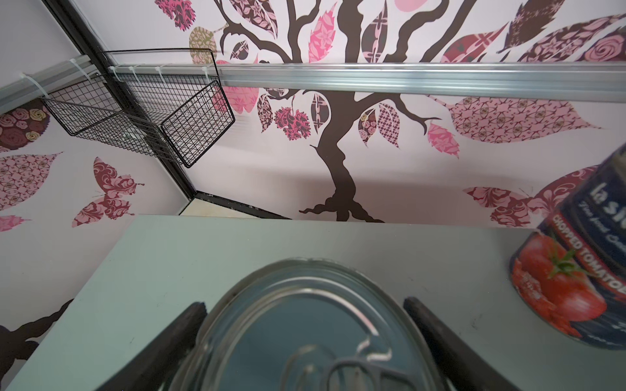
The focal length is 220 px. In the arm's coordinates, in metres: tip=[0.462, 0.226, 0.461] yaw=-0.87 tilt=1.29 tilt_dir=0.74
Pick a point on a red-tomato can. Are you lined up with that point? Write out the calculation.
Red-tomato can: at (557, 276)
Where the gripper would land, going straight down: (319, 363)
Gap right in the picture ≈ 0.157 m
Gap up in the picture ≈ 0.029 m
Picture right, in the arm's axes = (cos(yaw), sin(yaw)) = (cos(-0.87), sin(-0.87)) = (0.645, -0.764)
Picture up, in the arm's axes = (-sin(yaw), cos(yaw)) = (0.764, 0.645)
Move = gap right × picture right + gap up × picture up = 0.157 × (0.645, -0.764) + 0.029 × (0.764, 0.645) = (0.123, -0.101) m
Goal = tip + move = (0.462, 0.226) + (0.123, -0.101) = (0.585, 0.125) m
Distance to move = √(0.123² + (-0.101)²) = 0.159 m
Lined up (within 0.02 m)? 0.159 ≥ 0.02, so no
